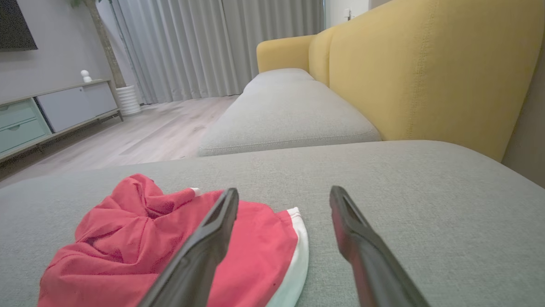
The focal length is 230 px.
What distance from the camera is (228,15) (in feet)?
11.276

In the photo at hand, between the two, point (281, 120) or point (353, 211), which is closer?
point (353, 211)

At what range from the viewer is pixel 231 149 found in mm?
666

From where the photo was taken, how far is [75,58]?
8.900 ft

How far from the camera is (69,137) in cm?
248.8

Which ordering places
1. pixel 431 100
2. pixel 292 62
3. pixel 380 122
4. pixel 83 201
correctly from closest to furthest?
pixel 83 201 < pixel 431 100 < pixel 380 122 < pixel 292 62

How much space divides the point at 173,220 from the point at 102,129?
119.60 inches

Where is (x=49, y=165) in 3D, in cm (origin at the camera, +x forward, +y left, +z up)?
(175.2, 173.1, -8.7)

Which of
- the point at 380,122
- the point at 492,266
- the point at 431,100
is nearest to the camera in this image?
the point at 492,266

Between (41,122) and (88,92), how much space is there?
0.641 m

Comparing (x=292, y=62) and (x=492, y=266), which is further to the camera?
(x=292, y=62)

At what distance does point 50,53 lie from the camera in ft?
7.903

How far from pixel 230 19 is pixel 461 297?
3940 mm

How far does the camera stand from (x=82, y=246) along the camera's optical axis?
0.188 m

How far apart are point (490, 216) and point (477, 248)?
0.199 ft

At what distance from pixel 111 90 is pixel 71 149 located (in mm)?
1010

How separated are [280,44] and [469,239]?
286.3 cm

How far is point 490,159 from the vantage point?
1.215 feet

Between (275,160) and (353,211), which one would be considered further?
(275,160)

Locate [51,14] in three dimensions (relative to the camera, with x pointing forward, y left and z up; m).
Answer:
(2.461, 2.328, 1.472)

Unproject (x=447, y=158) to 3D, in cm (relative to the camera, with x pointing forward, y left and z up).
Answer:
(36.3, -29.2, -0.8)

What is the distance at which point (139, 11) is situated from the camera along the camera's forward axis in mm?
3437

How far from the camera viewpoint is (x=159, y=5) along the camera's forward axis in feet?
11.155
